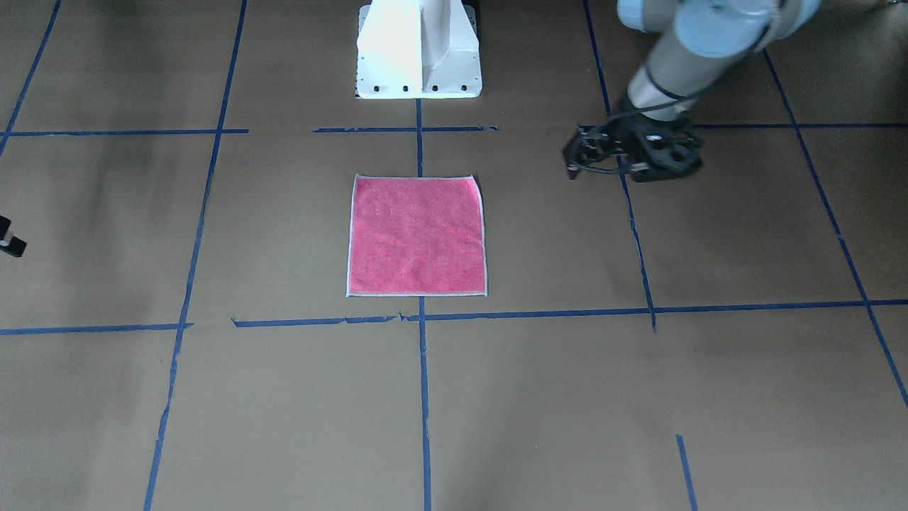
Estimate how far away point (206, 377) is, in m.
0.78
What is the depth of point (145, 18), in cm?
108.0
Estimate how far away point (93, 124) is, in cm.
96.8
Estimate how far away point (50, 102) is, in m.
0.97
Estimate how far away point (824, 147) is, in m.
1.02
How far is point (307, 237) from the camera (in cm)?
88.6
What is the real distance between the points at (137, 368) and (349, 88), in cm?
65.1
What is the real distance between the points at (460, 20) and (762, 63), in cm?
70.4
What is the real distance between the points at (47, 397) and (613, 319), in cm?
91.7
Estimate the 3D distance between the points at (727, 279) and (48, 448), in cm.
113.4
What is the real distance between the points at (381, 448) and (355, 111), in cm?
65.8
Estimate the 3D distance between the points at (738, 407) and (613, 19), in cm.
88.5
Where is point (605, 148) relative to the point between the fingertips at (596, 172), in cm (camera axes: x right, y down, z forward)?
-1.3, -1.6, -9.0
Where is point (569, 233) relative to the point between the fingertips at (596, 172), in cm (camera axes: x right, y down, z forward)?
-0.6, 8.7, 15.2
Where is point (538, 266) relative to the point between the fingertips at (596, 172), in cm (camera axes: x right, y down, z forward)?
-7.1, 14.9, 11.9
